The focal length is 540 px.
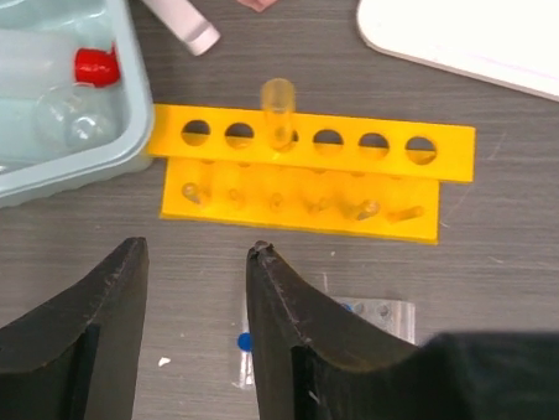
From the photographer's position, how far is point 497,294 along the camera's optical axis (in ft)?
1.528

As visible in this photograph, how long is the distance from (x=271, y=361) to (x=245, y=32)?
437 mm

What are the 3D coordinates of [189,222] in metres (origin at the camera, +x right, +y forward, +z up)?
(-0.080, 0.467, -0.011)

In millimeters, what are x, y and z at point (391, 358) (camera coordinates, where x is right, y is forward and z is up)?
(15, 77, -20)

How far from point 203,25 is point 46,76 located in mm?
144

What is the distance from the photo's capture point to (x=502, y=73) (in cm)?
47.7

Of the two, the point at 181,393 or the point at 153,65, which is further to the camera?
the point at 153,65

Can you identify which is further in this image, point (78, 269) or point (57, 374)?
point (78, 269)

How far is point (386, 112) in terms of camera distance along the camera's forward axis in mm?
481

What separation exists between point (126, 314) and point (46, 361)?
0.042 meters

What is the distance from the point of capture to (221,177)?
45.6 cm

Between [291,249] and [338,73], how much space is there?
16.2cm

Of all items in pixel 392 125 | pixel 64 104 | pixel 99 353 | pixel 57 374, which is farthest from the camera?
pixel 64 104

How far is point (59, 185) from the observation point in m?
0.397

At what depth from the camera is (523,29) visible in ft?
1.595

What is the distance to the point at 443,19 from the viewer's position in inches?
19.10

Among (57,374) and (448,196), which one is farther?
(448,196)

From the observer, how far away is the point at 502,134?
0.480 m

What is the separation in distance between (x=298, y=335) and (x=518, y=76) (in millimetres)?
460

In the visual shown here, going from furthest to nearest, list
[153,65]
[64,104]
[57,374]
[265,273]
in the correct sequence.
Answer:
[153,65] → [64,104] → [265,273] → [57,374]

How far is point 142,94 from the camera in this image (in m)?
0.330

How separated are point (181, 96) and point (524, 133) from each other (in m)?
0.298

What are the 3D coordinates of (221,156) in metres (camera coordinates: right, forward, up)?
(-0.042, 0.383, 0.038)
